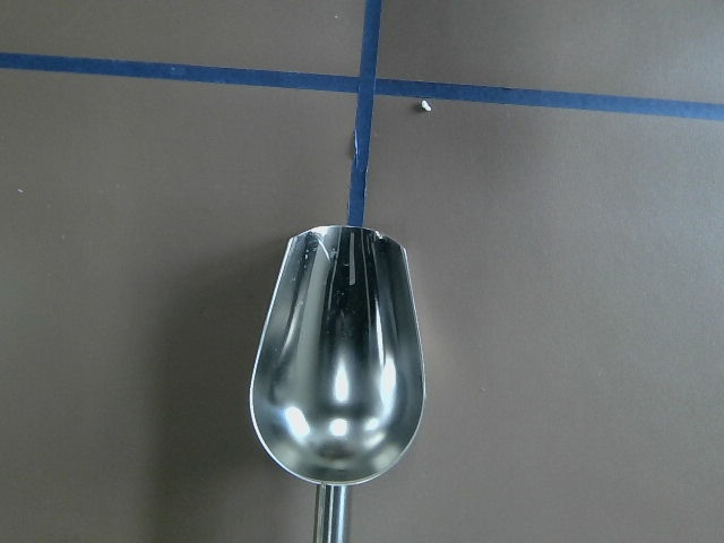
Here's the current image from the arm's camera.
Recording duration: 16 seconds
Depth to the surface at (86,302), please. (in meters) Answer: 0.334
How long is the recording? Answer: The recording is 16 seconds long.
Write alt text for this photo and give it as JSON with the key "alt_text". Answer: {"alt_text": "A shiny metal scoop above a brownish-grey surface marked with crossing lines of blue tape."}
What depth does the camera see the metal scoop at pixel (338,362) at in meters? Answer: 0.309
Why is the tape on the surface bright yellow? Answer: The tape is not yellow; it is dark blue.
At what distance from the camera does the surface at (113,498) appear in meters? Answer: 0.335
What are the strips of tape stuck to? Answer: The strips of tape are stuck to a flat brownish-grey surface.
